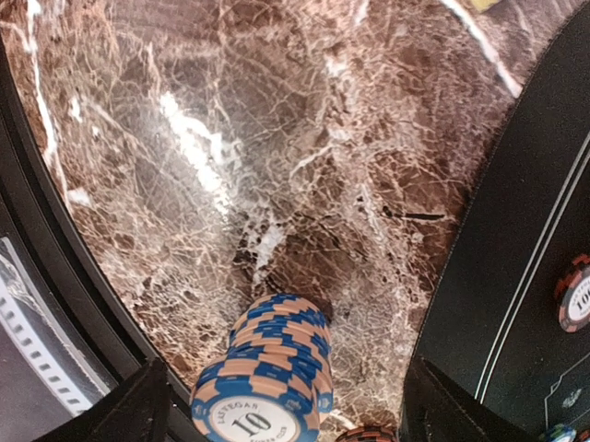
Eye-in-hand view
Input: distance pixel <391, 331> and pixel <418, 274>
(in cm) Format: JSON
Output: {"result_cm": 3.0}
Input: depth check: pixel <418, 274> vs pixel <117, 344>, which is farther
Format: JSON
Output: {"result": "pixel <117, 344>"}
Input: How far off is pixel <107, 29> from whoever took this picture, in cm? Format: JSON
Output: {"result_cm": 10.5}
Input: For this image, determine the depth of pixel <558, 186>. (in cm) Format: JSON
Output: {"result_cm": 10.6}
